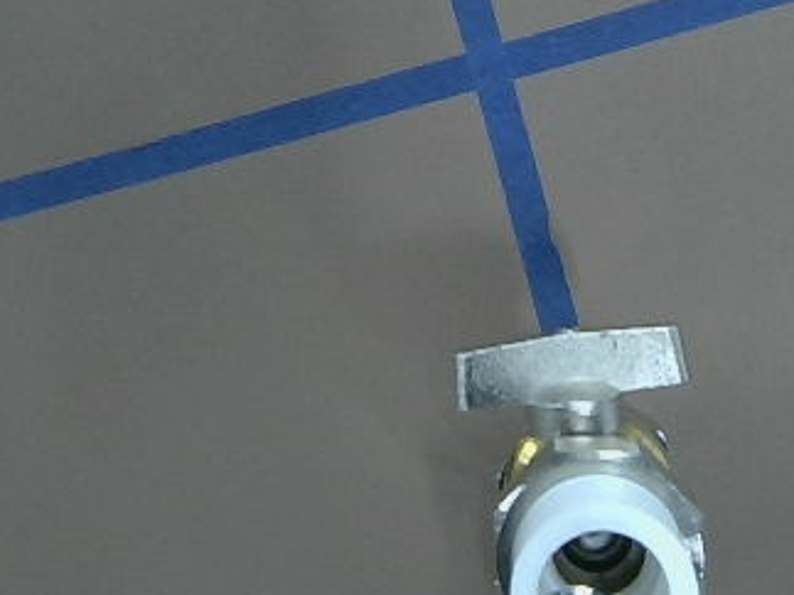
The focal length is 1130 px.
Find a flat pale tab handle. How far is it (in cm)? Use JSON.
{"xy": [569, 370], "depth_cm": 23.8}
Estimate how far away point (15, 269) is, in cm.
30.4
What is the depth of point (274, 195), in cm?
30.0
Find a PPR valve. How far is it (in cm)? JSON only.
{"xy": [593, 510], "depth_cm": 20.0}
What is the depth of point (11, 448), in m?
0.30
